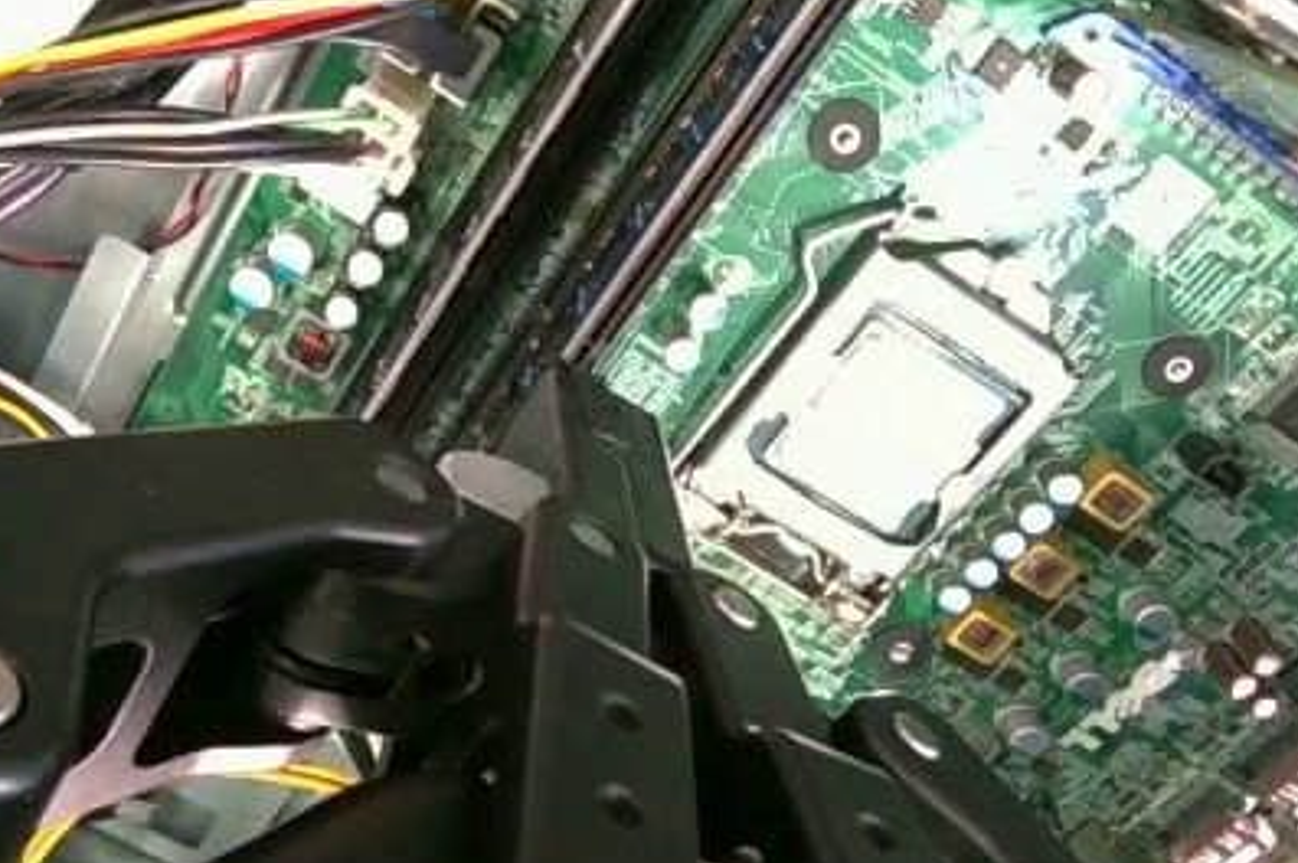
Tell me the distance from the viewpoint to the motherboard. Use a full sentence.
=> The motherboard has a depth from the camera of 0.214 meters.
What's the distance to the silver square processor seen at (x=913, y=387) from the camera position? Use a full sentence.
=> Measured from the camera, the silver square processor seen at (x=913, y=387) is 0.231 meters away.
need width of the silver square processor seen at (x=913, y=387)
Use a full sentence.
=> The physical width of the silver square processor seen at (x=913, y=387) comes out to 0.055 meters.
